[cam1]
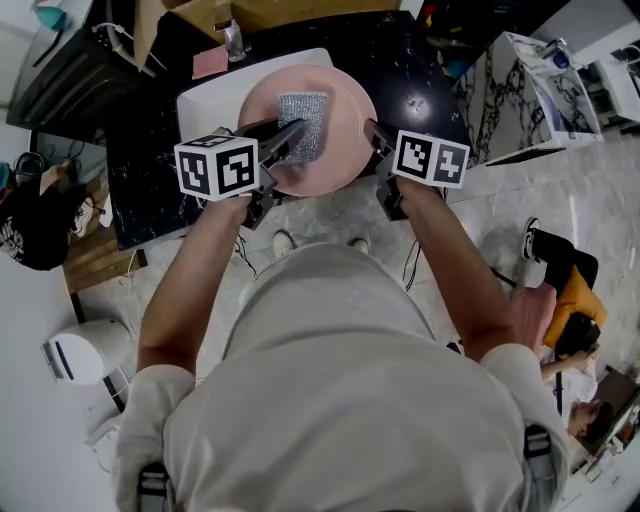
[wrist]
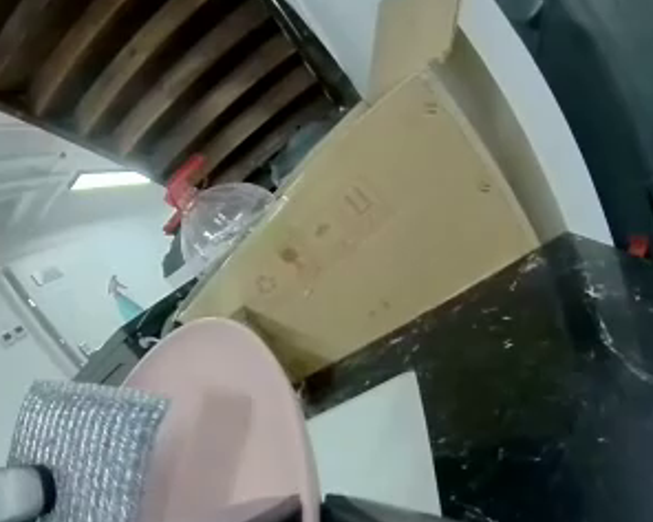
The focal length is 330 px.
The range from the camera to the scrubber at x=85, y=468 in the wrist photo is 4.4 inches.
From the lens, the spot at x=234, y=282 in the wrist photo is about 19.9 inches away.
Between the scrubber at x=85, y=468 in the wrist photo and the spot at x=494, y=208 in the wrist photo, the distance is 19.8 inches.
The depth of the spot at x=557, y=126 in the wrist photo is 23.6 inches.
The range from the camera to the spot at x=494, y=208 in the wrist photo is 17.3 inches.
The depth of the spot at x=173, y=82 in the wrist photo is 69.3 inches.
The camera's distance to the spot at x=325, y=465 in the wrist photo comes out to 12.8 inches.
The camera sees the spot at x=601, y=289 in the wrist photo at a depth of 11.6 inches.
